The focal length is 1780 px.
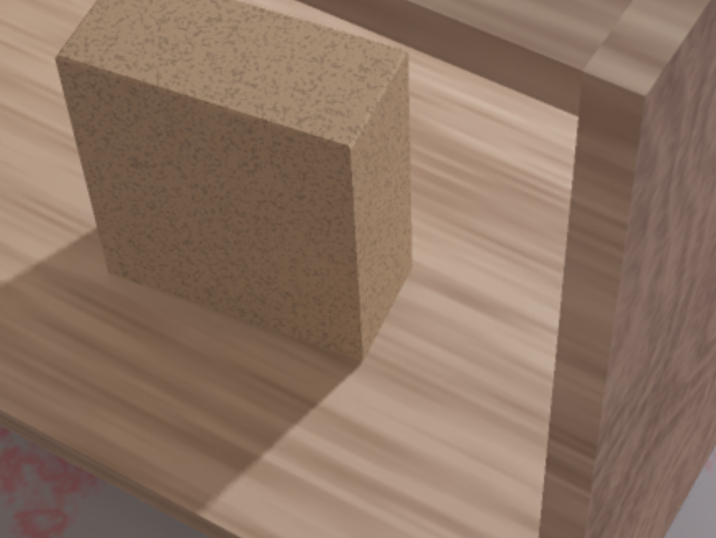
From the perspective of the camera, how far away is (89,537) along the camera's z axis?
0.490m

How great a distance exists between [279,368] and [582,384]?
19.0cm

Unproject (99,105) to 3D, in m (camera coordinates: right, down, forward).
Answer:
(-0.067, -0.042, 0.465)

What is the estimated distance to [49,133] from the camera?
0.565 metres

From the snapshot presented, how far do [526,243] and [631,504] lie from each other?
0.138 m

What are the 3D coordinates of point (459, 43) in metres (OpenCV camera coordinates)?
(0.016, -0.035, 0.279)

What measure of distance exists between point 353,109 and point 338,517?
11.3 centimetres

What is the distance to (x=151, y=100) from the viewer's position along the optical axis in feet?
1.489

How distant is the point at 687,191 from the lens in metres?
0.319

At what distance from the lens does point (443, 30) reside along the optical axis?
0.279 metres

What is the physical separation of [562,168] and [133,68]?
15.5 centimetres

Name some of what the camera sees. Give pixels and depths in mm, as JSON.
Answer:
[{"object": "box", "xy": [244, 158], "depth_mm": 456}]

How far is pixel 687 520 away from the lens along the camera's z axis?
486 mm

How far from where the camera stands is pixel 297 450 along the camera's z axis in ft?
1.615

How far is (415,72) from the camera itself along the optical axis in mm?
576
